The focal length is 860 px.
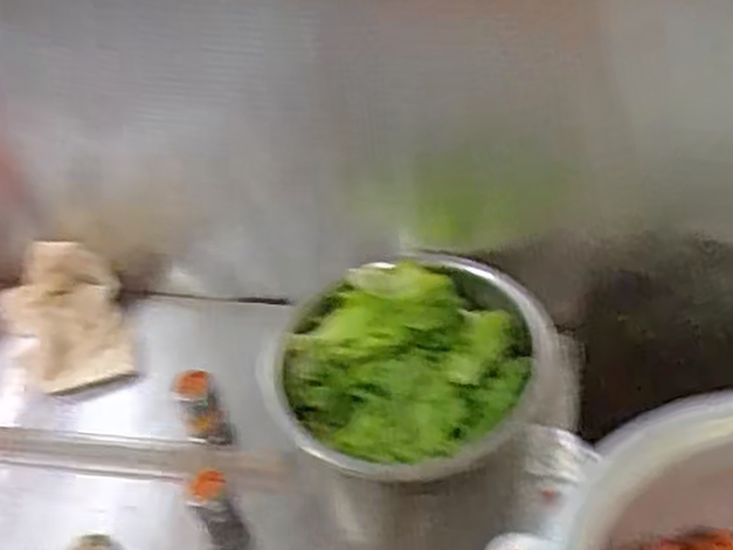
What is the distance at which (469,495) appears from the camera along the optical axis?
2.506 feet

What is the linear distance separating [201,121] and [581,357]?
50.4 centimetres

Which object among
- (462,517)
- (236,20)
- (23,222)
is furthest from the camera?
(23,222)

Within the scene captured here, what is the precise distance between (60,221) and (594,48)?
2.127 ft

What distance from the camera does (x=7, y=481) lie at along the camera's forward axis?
2.948ft

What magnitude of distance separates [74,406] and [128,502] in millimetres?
148

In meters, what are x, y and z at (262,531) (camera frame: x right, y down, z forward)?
(-0.096, 0.239, 0.812)

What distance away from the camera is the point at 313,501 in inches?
32.11

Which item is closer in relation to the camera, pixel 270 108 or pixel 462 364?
pixel 462 364

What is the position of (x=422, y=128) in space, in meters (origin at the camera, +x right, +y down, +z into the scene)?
(0.063, -0.163, 0.957)

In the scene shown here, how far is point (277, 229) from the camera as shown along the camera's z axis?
1.03 m

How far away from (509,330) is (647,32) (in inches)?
13.40

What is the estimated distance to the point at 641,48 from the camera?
898mm

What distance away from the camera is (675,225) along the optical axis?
2.761 feet

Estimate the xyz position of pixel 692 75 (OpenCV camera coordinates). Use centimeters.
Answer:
(34.8, -21.2, 90.1)

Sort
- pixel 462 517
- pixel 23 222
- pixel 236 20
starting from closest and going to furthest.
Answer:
1. pixel 462 517
2. pixel 236 20
3. pixel 23 222

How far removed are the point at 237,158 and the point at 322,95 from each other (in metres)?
0.14

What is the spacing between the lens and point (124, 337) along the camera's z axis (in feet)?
3.21

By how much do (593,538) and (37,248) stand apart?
2.481 ft

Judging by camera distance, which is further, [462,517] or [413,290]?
[413,290]

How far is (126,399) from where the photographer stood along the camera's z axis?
932 millimetres

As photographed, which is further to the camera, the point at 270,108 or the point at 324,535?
the point at 270,108

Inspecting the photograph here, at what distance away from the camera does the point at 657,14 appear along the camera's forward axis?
2.821 feet
